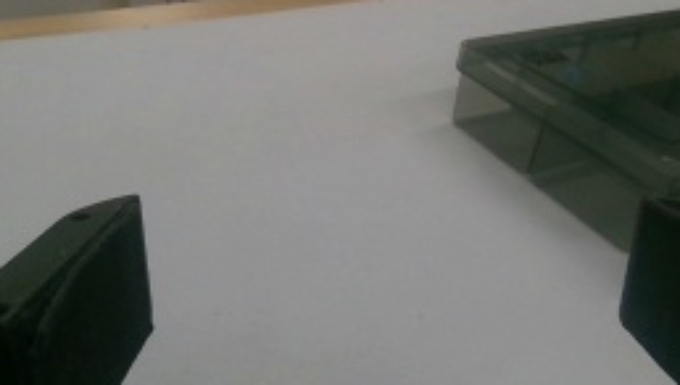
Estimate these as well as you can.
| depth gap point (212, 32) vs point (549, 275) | 0.180 metres |
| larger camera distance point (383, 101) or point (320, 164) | point (383, 101) |
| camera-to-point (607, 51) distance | 0.327 metres |
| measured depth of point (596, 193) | 0.254 metres |
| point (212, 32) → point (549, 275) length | 0.292 metres |
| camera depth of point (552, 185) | 0.276 metres |
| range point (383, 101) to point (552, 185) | 0.116 metres |
